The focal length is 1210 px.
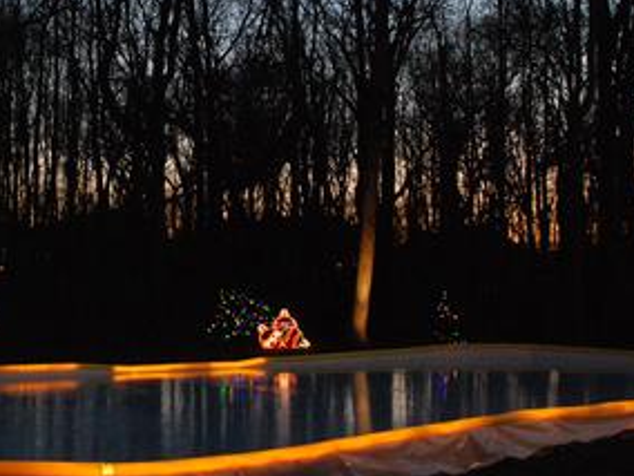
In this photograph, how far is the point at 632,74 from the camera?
2405 centimetres

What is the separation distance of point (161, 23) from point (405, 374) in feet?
37.8

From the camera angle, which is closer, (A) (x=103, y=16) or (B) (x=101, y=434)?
(B) (x=101, y=434)

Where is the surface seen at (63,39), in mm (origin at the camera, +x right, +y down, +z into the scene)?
(-5722, -4494, 26998)

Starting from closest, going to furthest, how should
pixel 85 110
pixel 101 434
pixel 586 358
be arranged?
pixel 101 434, pixel 586 358, pixel 85 110

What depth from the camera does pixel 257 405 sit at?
31.0 ft

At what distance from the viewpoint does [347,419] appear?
8669 millimetres

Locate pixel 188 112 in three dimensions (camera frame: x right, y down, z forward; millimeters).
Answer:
(-2586, -2521, 24284)

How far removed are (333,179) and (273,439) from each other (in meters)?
22.0

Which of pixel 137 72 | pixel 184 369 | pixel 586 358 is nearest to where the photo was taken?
pixel 184 369

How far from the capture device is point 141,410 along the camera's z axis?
897 centimetres

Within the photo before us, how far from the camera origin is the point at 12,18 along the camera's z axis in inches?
1029

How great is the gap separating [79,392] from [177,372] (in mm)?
1943

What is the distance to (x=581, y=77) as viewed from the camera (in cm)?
2437

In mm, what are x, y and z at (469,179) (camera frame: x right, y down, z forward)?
(3604, -1378, 29049)

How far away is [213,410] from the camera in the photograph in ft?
29.8

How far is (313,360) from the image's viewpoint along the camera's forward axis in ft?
43.4

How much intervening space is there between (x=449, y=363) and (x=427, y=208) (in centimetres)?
1603

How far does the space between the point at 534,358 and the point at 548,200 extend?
49.5 ft

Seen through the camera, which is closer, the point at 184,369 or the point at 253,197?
the point at 184,369

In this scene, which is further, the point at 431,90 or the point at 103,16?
the point at 431,90

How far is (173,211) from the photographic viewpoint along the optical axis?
27199 millimetres

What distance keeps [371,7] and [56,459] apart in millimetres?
14057
